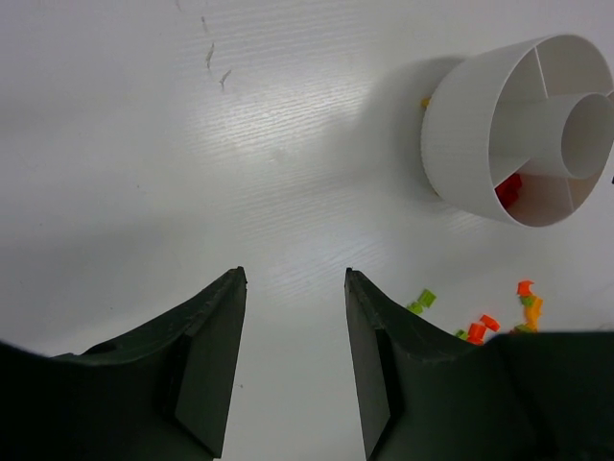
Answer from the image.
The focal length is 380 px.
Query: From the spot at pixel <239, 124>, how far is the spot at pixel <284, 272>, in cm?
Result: 12.8 cm
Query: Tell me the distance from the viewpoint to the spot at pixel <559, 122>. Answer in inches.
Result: 10.2 in
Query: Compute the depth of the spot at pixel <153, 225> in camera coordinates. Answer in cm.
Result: 27.6 cm
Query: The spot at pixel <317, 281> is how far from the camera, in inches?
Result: 13.5 in
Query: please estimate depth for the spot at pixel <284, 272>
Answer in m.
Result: 0.328 m
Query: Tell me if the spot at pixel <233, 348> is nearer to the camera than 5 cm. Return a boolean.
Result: false
